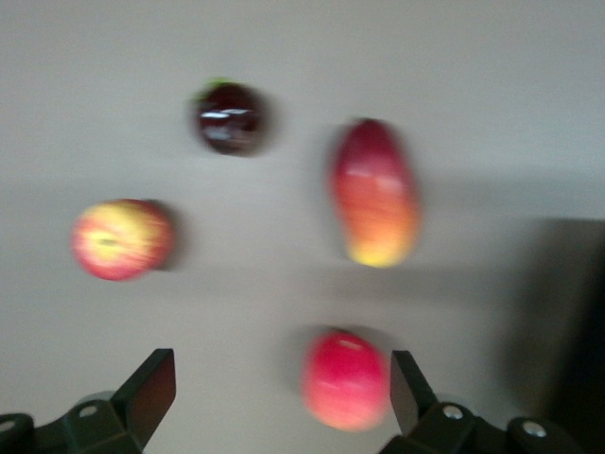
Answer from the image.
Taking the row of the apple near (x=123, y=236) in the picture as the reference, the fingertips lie below it.
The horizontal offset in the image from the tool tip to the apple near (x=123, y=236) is 14.2 cm to the left.
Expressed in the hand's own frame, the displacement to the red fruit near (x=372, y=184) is 6.1 cm to the right, 8.7 cm up and 12.4 cm forward.
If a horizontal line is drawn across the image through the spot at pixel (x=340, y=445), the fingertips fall above it.
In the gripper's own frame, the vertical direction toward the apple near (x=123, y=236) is up.
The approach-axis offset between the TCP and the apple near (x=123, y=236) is 14.4 cm.
